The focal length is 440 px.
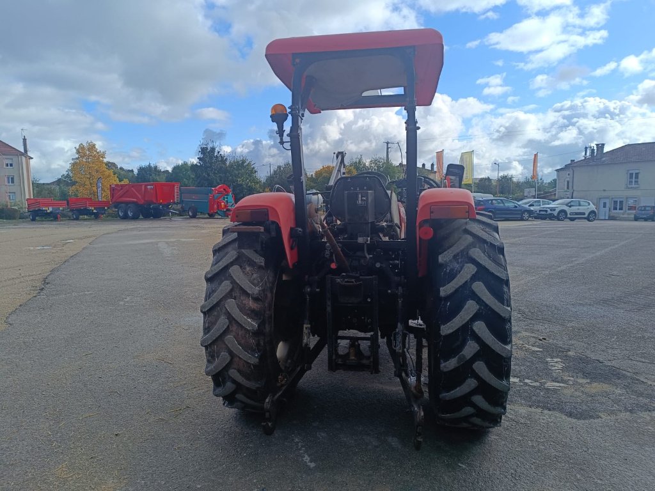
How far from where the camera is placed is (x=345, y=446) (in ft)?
9.40

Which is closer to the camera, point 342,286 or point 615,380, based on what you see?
point 342,286

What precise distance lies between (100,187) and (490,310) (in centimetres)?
4428

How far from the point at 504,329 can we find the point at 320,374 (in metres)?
1.97

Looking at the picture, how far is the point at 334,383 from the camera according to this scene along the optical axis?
3906mm

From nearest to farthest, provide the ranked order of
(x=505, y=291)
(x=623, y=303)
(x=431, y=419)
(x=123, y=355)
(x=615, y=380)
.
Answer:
(x=505, y=291) → (x=431, y=419) → (x=615, y=380) → (x=123, y=355) → (x=623, y=303)

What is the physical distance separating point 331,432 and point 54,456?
1.80m

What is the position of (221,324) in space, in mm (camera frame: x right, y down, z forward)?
(-701, 523, 2906)

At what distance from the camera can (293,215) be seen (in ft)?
10.8

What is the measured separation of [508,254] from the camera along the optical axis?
40.6 feet

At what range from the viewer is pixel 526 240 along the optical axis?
15992mm

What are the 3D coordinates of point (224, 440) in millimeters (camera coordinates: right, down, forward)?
(-699, 1319, 2973)

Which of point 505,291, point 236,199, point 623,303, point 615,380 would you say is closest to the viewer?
point 505,291

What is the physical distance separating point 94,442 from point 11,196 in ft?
244

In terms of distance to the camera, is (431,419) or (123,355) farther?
(123,355)

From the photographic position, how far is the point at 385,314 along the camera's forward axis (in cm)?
340

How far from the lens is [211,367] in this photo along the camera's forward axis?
2.93m

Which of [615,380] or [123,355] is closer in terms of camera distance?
[615,380]

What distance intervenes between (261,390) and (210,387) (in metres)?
1.14

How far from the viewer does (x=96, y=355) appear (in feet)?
15.5

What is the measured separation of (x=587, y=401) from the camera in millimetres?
3488

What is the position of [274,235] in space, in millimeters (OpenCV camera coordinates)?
(-361, -68, 3002)

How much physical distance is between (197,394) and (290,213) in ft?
5.89
